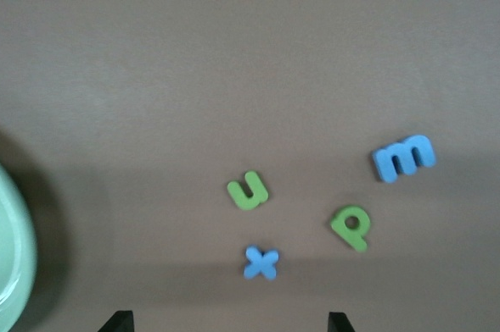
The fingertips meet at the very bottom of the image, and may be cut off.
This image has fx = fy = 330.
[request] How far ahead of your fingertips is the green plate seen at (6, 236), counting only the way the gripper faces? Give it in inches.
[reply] 3.5
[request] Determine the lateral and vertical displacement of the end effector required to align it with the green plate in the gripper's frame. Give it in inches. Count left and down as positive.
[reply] (+7.0, -1.2)
